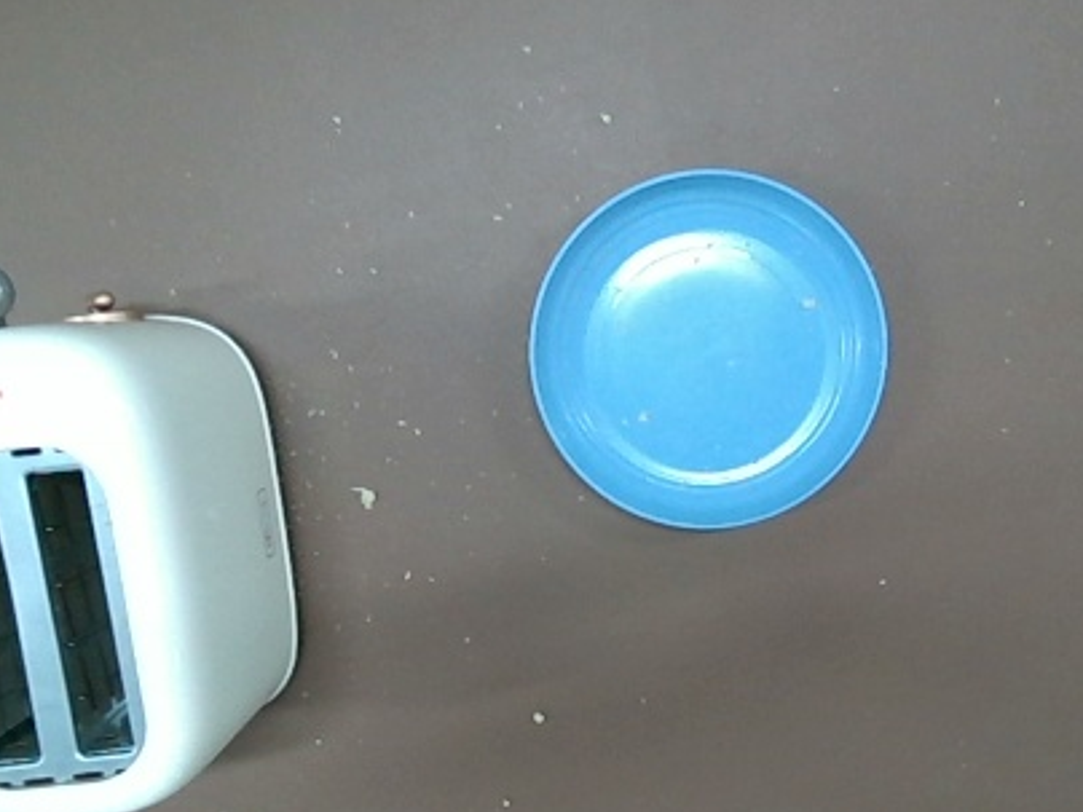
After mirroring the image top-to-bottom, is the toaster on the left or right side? left
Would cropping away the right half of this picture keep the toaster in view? yes
